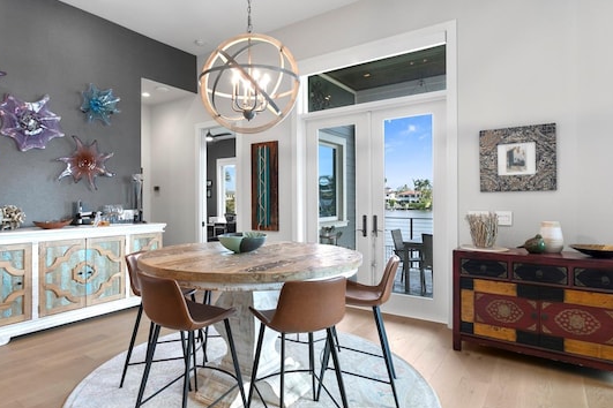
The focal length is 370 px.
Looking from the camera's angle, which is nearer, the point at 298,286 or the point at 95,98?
the point at 298,286

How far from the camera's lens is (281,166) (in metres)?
4.56

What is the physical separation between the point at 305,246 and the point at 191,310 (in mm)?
967

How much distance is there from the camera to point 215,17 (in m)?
4.27

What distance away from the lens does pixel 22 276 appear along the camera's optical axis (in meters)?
3.11

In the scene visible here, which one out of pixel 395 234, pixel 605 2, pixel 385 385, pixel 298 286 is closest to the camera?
pixel 298 286

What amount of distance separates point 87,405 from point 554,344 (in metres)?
3.05

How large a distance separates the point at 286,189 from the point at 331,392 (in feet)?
8.57

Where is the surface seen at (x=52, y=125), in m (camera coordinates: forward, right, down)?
(3.74, -2.71, -0.85)

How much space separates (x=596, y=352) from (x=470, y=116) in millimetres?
1999

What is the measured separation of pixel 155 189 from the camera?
6069mm

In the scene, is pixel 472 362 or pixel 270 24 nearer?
pixel 472 362

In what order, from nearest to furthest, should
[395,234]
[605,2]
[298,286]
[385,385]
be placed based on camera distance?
[298,286] < [385,385] < [605,2] < [395,234]

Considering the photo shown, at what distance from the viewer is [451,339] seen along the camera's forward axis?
3226 millimetres

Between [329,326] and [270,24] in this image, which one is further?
[270,24]

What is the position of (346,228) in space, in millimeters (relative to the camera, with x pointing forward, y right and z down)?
(4191, 451, 279)

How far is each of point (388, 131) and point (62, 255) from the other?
138 inches

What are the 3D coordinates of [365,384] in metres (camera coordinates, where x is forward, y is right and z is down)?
(2.42, 0.38, 1.17)

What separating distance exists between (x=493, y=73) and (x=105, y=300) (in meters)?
4.37

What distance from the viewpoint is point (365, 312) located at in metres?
4.00

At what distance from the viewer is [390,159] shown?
394 centimetres

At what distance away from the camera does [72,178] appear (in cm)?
394

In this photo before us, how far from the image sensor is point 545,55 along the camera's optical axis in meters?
3.08
